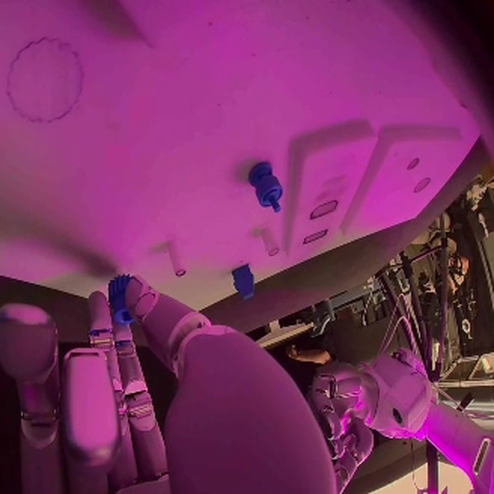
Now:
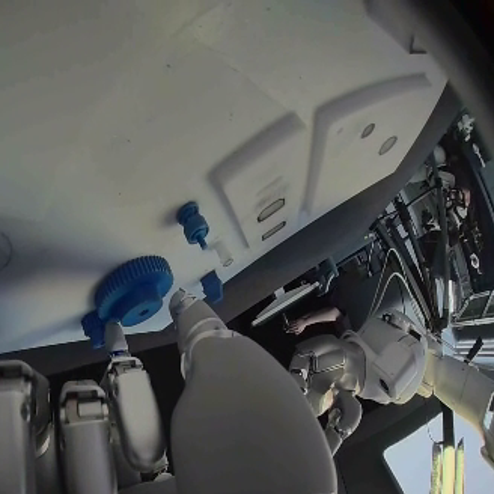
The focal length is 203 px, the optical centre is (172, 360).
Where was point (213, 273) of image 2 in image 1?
[246, 267]
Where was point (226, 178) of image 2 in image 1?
[309, 150]
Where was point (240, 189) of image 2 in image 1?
[314, 169]
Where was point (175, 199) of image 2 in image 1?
[258, 150]
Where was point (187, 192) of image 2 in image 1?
[270, 148]
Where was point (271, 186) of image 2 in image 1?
[335, 181]
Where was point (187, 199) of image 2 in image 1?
[266, 157]
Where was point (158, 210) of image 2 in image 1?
[240, 154]
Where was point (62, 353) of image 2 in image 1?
[65, 316]
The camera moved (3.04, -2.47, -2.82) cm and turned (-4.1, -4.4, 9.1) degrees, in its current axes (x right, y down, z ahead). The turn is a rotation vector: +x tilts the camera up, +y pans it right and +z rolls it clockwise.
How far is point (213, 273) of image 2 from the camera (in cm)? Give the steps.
Same point in image 1: (246, 267)
Lens distortion: too large to triangulate
Depth by eye ≈ 19.7 cm
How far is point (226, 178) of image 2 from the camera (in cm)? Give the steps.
Same point in image 1: (309, 150)
Lens distortion: too large to triangulate
Depth by eye ≈ 8.2 cm
